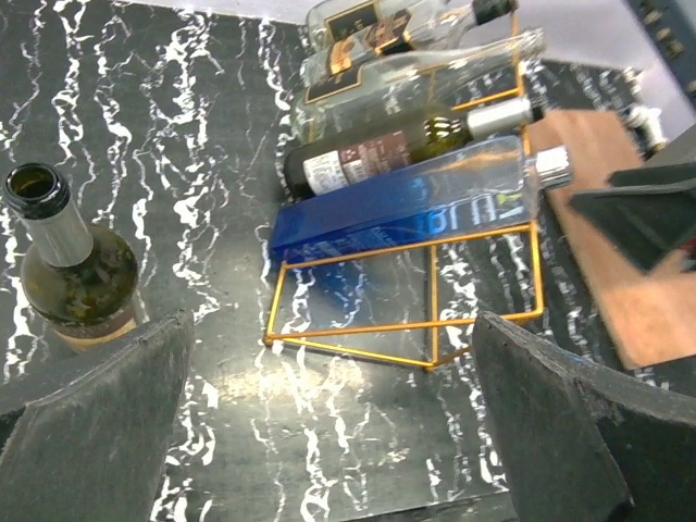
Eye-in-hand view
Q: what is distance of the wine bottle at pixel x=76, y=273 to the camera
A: 29.0 cm
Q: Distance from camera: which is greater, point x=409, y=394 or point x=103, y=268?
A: point x=409, y=394
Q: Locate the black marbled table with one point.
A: x=213, y=131
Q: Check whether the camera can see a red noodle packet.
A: no
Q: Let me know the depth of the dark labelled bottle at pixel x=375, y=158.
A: 50.3 cm
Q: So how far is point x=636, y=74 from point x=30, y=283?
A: 109.0 cm
